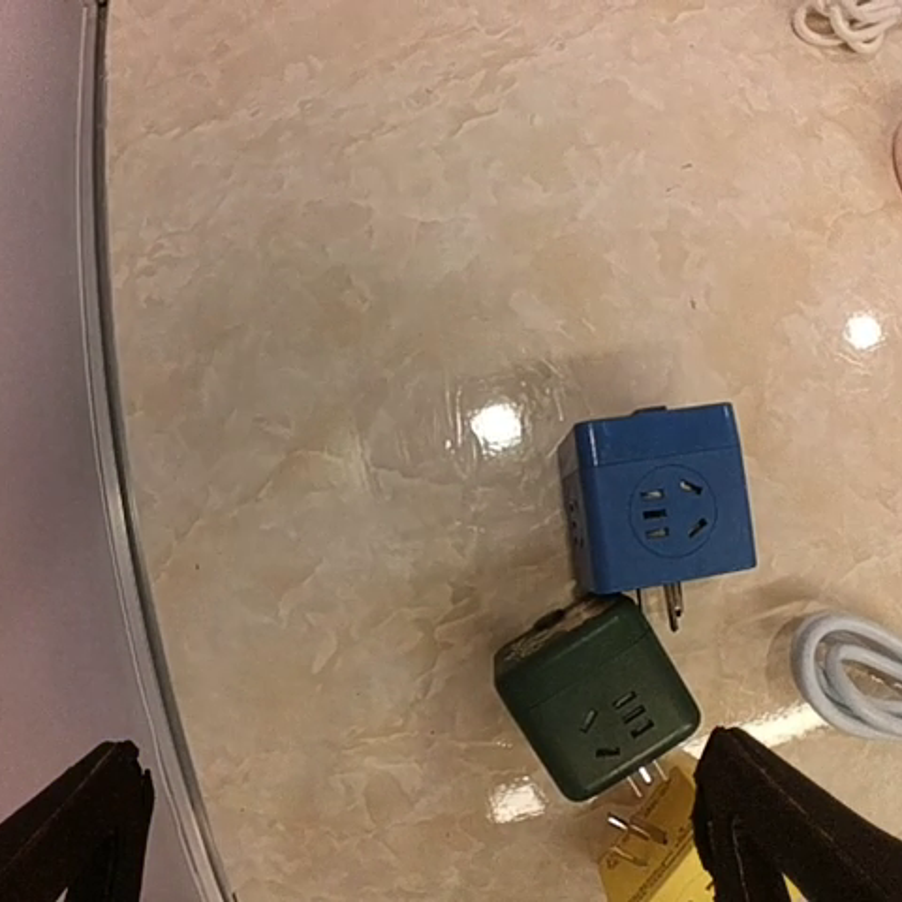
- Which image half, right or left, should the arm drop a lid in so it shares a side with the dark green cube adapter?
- Right
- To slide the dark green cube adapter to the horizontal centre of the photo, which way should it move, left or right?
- Left
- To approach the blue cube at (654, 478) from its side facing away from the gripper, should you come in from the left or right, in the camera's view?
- Right
